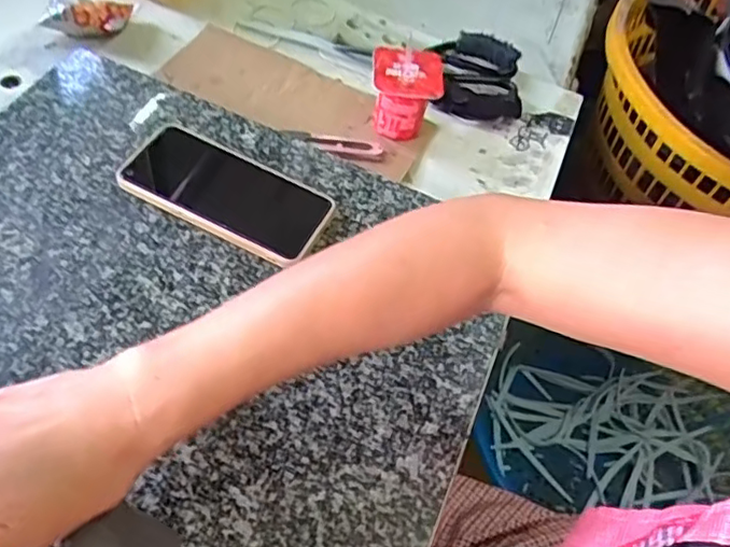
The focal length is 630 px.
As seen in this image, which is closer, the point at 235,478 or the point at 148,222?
the point at 235,478

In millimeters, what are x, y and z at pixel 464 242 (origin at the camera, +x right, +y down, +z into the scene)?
(52, -16, 328)

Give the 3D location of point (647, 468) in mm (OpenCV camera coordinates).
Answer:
(486, 336, 1070)

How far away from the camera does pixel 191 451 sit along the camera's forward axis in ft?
1.291

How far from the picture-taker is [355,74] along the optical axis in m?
0.640

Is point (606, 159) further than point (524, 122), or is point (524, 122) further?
point (606, 159)

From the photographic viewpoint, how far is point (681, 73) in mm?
748

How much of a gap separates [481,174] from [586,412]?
659mm

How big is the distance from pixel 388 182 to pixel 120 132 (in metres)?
0.233

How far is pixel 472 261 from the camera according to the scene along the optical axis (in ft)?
1.064

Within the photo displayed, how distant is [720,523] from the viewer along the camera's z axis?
26.9 centimetres

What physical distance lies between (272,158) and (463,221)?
259 mm

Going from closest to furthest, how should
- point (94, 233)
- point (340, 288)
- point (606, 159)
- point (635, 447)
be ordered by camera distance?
point (340, 288)
point (94, 233)
point (606, 159)
point (635, 447)

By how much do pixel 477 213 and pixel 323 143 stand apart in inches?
10.79

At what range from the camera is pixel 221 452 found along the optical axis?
396 millimetres

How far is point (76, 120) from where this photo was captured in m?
0.536

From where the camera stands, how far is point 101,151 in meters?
0.521

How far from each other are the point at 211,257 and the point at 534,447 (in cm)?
77.6

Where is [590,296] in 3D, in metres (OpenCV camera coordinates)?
(0.110, 0.011, 0.305)

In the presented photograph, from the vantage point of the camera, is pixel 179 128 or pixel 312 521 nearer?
pixel 312 521

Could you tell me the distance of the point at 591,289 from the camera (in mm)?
303

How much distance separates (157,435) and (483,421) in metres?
0.842

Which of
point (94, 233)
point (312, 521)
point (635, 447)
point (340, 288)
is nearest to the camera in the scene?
point (340, 288)
